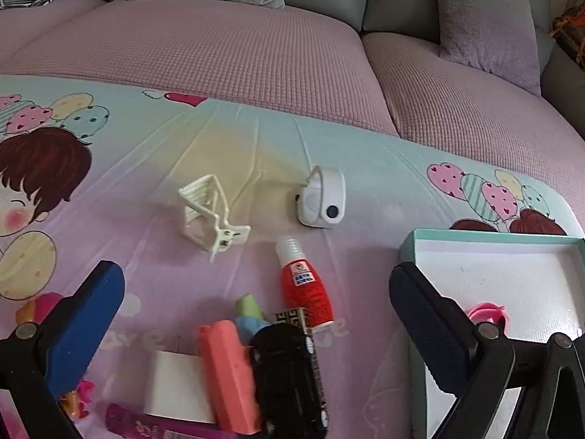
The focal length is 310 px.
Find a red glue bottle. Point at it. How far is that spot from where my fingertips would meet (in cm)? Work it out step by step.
Where the fingertips would meet: pixel (254, 256), depth ≈ 13.1 cm
Red glue bottle: pixel (304, 288), depth ≈ 20.5 cm
Ahead = object depth - fingertip depth = 20.5 - 13.1 = 7.4 cm
Right of the fingertips ≈ 3.4 cm
Down from the fingertips ≈ 4.3 cm
Distance = √(ahead² + right² + down²) = √(7.4² + 3.4² + 4.3²) = 9.2 cm
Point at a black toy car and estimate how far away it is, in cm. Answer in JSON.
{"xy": [291, 379], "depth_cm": 13.9}
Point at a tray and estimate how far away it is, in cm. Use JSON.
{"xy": [506, 247], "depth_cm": 23.4}
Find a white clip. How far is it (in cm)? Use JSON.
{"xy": [210, 216], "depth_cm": 20.2}
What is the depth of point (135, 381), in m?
0.16
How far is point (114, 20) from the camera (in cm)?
56.9
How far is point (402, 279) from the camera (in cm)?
10.0
